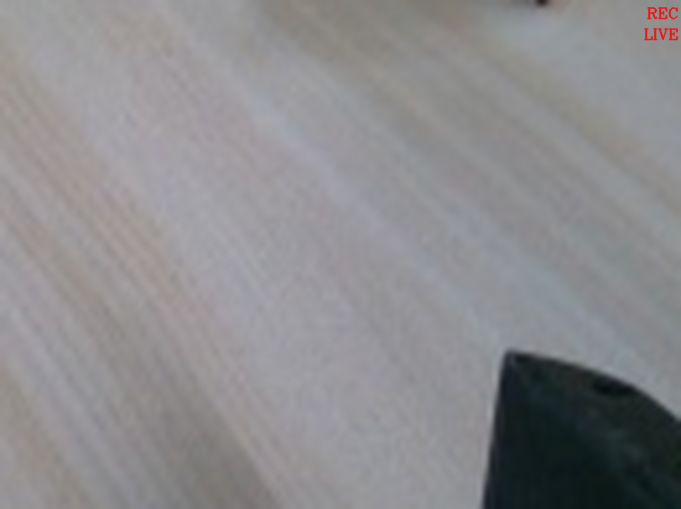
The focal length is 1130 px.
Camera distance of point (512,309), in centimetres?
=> 16.7 centimetres
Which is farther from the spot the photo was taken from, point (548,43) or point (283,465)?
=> point (548,43)
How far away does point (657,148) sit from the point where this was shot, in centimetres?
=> 18.0 centimetres
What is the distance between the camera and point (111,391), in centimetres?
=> 15.8 centimetres
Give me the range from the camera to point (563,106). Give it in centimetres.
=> 18.2 centimetres
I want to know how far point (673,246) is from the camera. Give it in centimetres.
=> 17.3 centimetres
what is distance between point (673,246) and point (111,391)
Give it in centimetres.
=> 8.2 centimetres
